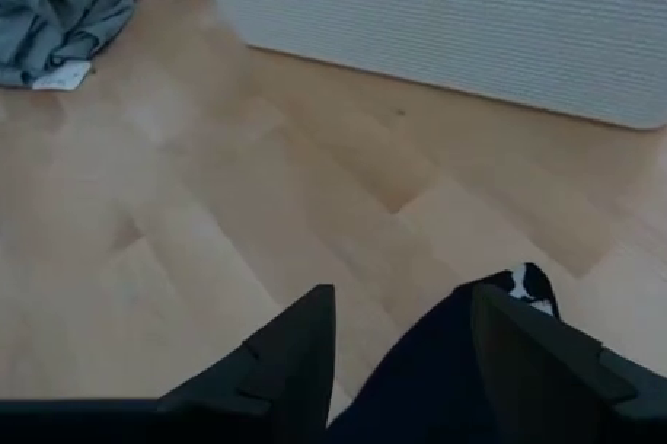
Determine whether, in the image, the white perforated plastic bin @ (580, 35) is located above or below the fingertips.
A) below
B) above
B

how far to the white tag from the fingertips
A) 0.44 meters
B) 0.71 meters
A

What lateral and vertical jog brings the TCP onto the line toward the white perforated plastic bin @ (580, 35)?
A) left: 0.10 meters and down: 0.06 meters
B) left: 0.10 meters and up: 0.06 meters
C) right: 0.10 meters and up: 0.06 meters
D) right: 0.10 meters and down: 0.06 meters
C

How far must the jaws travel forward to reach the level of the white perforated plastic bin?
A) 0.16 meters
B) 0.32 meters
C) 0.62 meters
A

